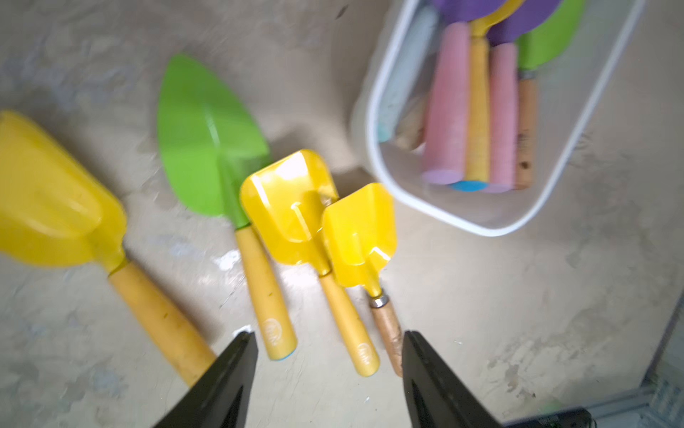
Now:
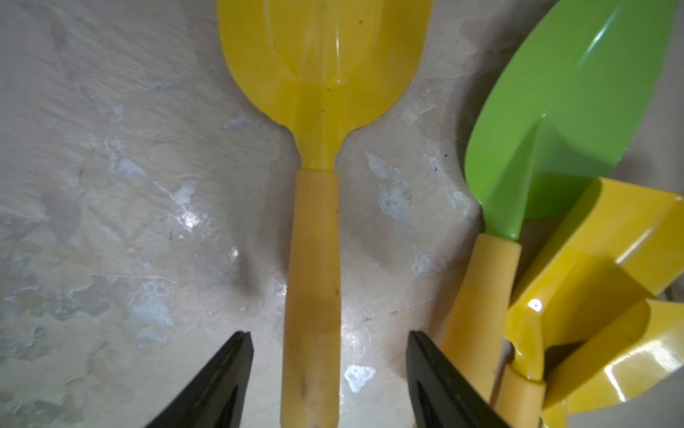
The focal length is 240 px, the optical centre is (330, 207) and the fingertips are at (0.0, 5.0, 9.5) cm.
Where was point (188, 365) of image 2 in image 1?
[149, 389]
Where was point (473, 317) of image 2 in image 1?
[249, 275]
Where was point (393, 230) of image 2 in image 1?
[192, 260]
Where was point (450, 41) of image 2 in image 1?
[136, 162]
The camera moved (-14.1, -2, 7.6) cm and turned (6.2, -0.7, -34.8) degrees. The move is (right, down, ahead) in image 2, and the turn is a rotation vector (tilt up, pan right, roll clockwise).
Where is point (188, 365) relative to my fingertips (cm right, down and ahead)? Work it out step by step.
Same point in image 1: (149, 389)
Lens distortion: small, but non-square pixels can throw off triangulation
Depth ≈ 11.4 cm
Right of the camera ≈ -6.8 cm
Down from the camera ≈ 7.1 cm
Offset = (right, down, depth) - fingertips = (-6.8, 7.1, 11.4) - (0.0, 5.0, 9.5) = (-6.8, 2.1, 1.9) cm
Between the fingers? no
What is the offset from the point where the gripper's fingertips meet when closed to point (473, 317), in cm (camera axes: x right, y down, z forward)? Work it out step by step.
Same point in image 1: (249, 275)
Lens distortion: small
Without the rotation = (249, 275) rotated by (-6.2, 0.7, 34.8) degrees = (218, 242)
Parallax in x = 218 - 473 = -255 px
Pixels from centre = 218 - 330 = -112 px
Depth = (focal length × move right - pixels from centre × move ahead) / parallax = (240 × (-14.1) - (-112) × 7.6) / (-255) = (-3384 - (-851.2)) / (-255) = -2532.8 / (-255) = 9.9 cm
Right of the camera ≈ 6.0 cm
Down from the camera ≈ 4.3 cm
Offset = (right, down, depth) - fingertips = (6.0, 4.3, 9.9) - (0.0, 5.0, 9.5) = (6.0, -0.7, 0.4) cm
Between the fingers? no
